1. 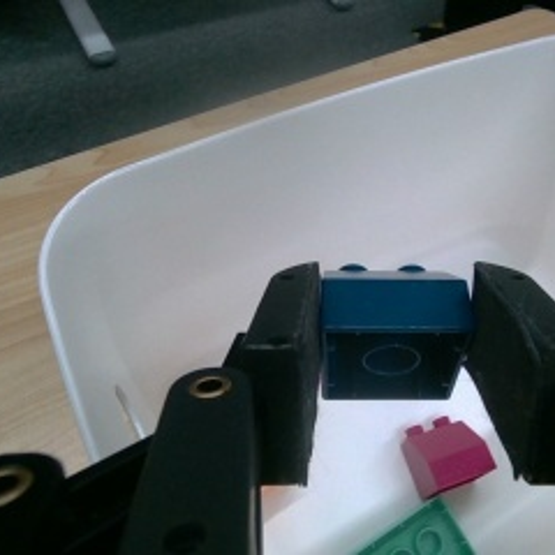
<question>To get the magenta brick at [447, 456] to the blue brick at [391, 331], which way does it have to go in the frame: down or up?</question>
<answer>up</answer>
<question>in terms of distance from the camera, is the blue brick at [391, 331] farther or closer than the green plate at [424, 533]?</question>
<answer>closer</answer>
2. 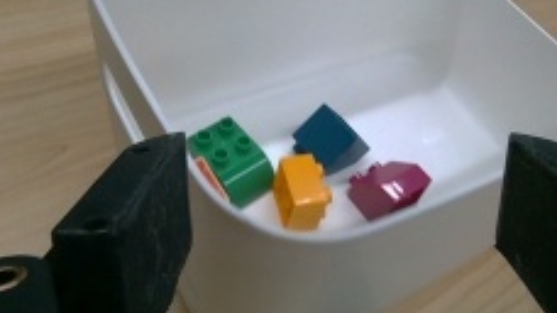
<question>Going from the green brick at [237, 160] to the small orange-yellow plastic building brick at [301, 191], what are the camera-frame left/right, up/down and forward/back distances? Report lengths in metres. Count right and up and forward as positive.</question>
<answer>(+0.036, -0.017, -0.008)</answer>
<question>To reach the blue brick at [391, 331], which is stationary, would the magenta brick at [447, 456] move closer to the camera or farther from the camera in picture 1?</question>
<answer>closer</answer>
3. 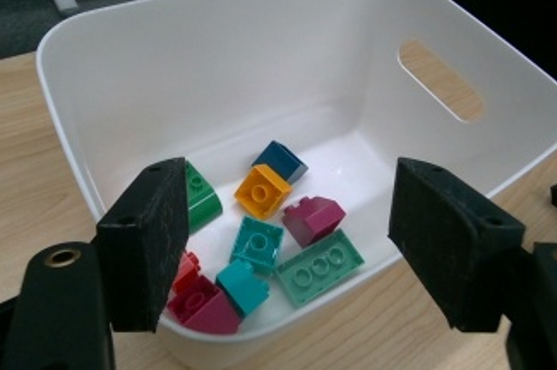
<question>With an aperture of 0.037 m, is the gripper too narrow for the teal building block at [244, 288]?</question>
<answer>Nope</answer>
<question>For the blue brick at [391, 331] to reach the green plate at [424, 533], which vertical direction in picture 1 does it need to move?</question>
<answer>down</answer>
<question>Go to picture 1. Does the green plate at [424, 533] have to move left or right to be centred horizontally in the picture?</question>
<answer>left</answer>
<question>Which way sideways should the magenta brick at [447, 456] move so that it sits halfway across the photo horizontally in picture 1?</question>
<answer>left</answer>
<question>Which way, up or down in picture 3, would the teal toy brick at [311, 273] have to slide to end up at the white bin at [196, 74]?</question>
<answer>up</answer>
